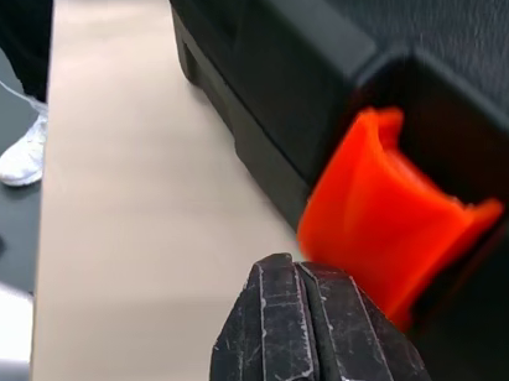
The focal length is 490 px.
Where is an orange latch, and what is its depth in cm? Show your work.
Location: (396, 218)
Edges: (328, 163), (450, 265)
Apparent span = √((450 - 328)² + (265 - 163)²) = 159 px
Actual span ≈ 2.9 cm
Depth = focal length · actual span / apparent span = 490 · 2.9 / 159 = 8.9 cm
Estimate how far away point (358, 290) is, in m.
0.082
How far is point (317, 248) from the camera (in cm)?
10.0
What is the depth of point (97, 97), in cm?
18.5
